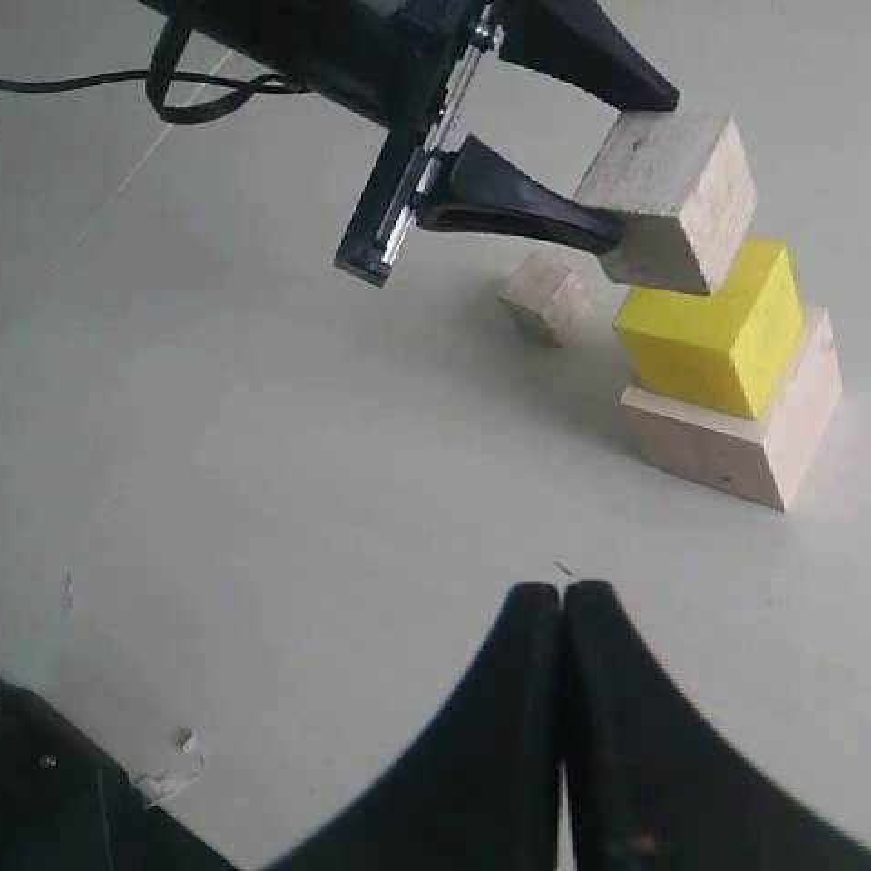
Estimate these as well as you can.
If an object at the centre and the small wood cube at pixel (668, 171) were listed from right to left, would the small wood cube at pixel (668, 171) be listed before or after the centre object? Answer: before
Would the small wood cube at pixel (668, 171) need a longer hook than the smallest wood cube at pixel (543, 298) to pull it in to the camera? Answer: no
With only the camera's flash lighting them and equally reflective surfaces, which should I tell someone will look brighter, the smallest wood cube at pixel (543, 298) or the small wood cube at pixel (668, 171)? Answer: the small wood cube
